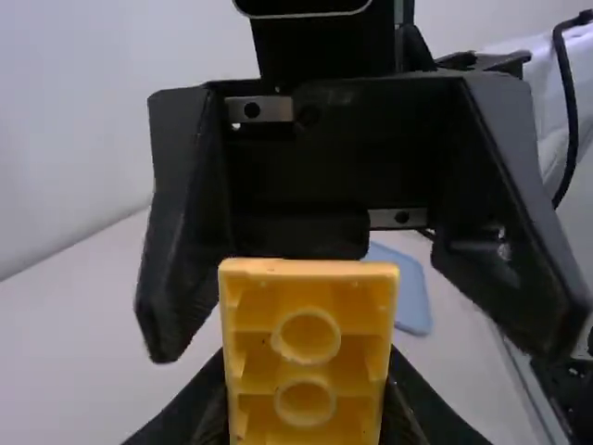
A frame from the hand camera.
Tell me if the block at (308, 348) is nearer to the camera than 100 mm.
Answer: Yes
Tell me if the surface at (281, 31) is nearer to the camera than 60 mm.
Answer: No
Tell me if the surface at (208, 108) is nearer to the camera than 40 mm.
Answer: No
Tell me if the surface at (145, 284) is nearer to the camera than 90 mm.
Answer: Yes
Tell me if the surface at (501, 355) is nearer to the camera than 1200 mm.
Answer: Yes
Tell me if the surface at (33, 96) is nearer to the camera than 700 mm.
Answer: Yes
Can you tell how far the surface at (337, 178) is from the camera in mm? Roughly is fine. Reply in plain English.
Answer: 134 mm from the camera.
